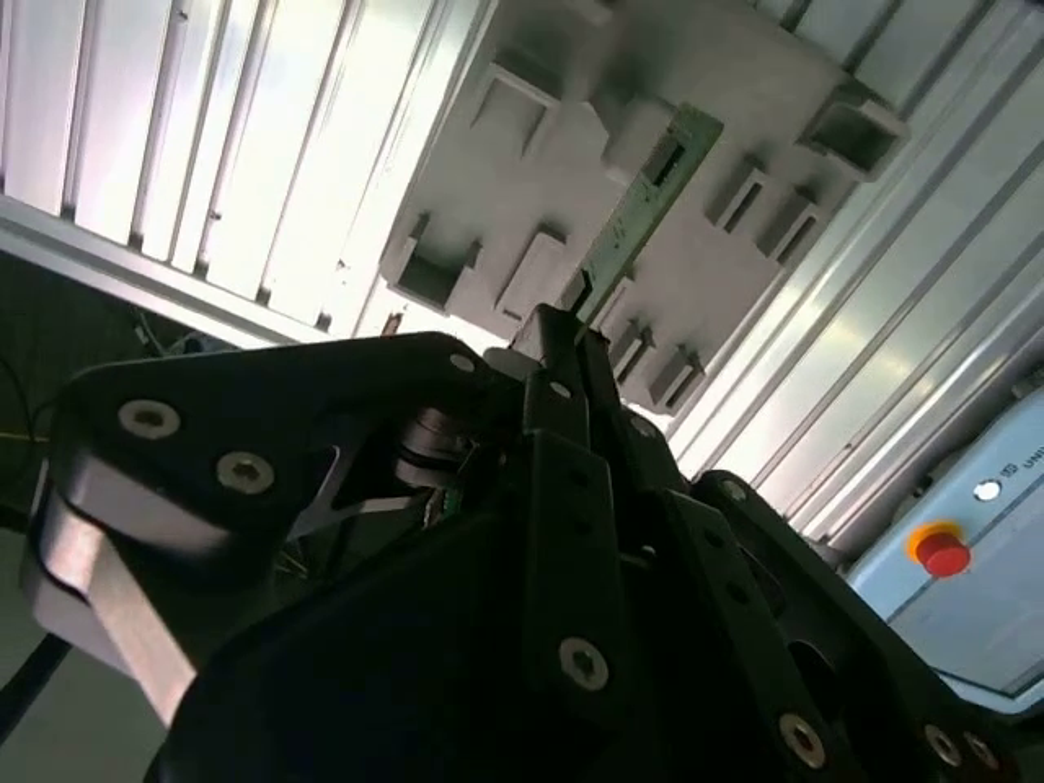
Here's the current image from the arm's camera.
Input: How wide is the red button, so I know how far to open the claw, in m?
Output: The red button: about 0.029 m.
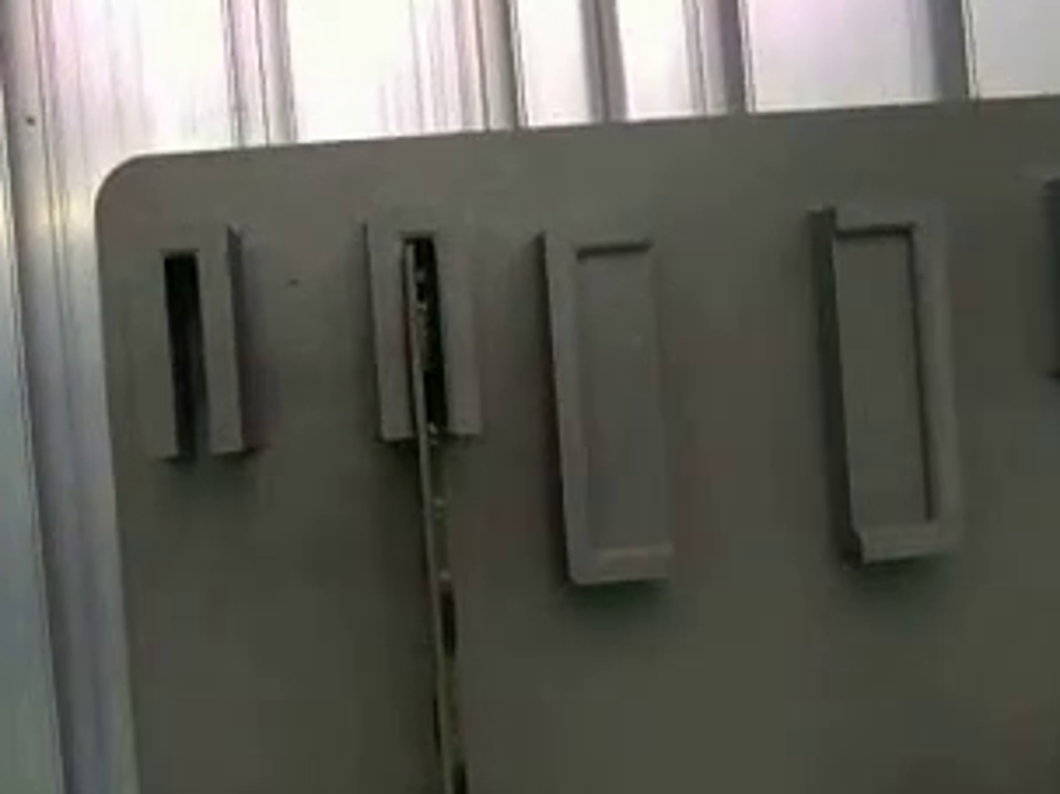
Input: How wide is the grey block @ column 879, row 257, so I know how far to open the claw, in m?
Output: The grey block @ column 879, row 257: about 0.020 m.
